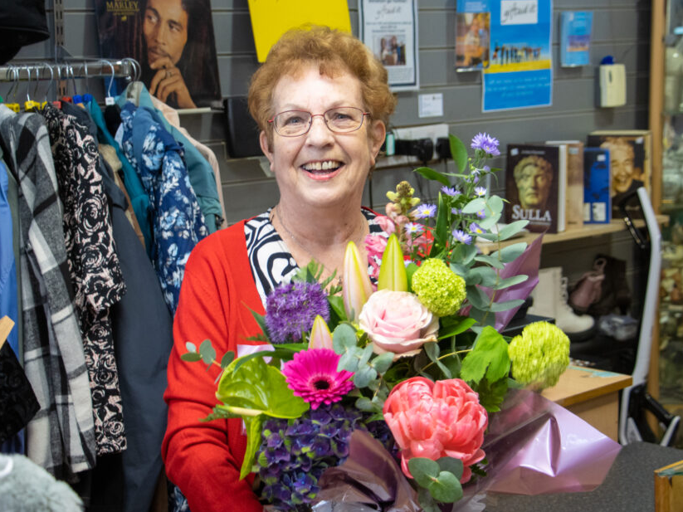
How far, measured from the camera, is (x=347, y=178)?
131 centimetres

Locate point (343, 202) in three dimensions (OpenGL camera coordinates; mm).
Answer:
(3, 90, -1320)

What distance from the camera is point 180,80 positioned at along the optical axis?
2418 mm

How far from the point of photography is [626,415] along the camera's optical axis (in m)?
3.06

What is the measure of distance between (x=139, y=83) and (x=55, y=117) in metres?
0.39

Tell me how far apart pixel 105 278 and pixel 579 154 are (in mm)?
2174

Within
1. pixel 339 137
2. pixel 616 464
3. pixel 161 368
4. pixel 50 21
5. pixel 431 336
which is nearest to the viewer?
pixel 431 336

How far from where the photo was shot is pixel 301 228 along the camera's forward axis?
1366 millimetres

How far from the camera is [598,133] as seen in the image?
11.5 ft

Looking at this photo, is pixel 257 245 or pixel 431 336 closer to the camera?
pixel 431 336

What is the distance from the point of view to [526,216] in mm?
3243

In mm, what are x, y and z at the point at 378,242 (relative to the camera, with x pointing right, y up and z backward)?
(46, 17, -984)

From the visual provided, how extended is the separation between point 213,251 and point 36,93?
1145 mm

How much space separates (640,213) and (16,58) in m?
2.54

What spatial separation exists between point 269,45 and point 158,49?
369 millimetres

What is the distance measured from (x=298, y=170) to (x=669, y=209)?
275 cm

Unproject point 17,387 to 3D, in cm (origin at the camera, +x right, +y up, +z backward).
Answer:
(-61, -25, -153)

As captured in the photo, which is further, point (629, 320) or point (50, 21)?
point (629, 320)

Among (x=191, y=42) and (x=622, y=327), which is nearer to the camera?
(x=191, y=42)

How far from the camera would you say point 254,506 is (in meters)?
1.08

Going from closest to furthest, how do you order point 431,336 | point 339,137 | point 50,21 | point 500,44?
point 431,336, point 339,137, point 50,21, point 500,44

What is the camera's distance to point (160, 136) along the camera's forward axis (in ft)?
6.15

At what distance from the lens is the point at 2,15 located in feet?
5.59
